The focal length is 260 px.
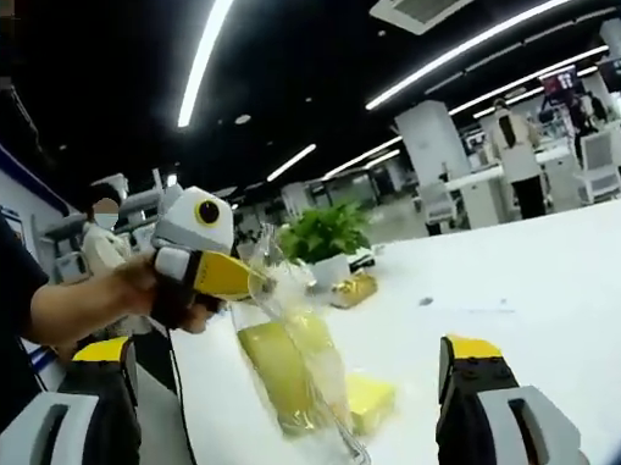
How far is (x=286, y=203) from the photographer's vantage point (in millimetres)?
5052

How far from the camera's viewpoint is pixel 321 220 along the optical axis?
0.918m

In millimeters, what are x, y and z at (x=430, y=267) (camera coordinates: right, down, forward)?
(401, 118, 794)

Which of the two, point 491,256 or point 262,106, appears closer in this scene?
point 491,256

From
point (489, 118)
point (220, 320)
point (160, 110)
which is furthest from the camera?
point (489, 118)

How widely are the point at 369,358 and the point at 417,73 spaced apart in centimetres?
406.6

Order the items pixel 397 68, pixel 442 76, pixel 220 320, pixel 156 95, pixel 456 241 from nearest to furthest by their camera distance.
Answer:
pixel 456 241 < pixel 220 320 < pixel 156 95 < pixel 397 68 < pixel 442 76

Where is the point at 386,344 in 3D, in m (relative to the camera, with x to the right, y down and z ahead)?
(0.160, 0.231, 0.483)

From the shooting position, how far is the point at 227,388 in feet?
1.604

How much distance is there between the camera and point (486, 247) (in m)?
0.722

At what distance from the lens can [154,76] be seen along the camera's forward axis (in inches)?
75.53

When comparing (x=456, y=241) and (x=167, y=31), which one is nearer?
(x=456, y=241)

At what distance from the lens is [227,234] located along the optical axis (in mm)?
254

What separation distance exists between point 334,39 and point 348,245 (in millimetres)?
2775

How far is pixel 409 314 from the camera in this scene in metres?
0.566

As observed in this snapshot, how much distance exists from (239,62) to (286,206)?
10.285 ft

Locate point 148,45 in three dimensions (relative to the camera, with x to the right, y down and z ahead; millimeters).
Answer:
(-1399, -1683, 1503)

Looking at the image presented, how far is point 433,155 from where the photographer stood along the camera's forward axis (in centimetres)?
464.5

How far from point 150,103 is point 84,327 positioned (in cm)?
304.7

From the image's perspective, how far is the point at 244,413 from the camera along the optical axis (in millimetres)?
387

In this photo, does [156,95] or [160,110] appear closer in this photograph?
[156,95]

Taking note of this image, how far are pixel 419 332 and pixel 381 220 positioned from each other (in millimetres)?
4803

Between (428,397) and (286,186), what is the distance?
4.987m
